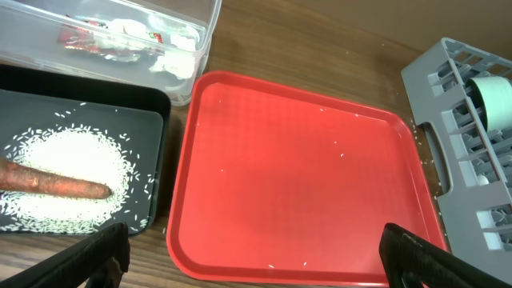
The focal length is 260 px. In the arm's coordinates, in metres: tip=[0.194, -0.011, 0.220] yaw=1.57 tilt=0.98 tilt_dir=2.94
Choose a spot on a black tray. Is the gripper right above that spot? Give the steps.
Black tray: at (125, 108)
Going straight down, the gripper lands at: (196, 268)
Offset right in the picture ≈ -0.117 m
Offset up in the picture ≈ 0.194 m
Picture right, in the arm's axes = (cos(yaw), sin(yaw)) = (cos(1.57), sin(1.57)) = (0.001, 1.000)
Picture up, in the arm's axes = (-sin(yaw), cos(yaw)) = (-1.000, 0.001)
Move = offset right * picture right + offset up * picture up = -0.117 * (0.001, 1.000) + 0.194 * (-1.000, 0.001) = (-0.194, -0.117) m
New position = tip + move = (0.194, -0.011) + (-0.194, -0.117) = (0.000, -0.128) m
Length of the move = sqrt((-0.194)^2 + (-0.117)^2) = 0.227 m
Lined up (within 0.02 m)? 0.227 >= 0.02, so no
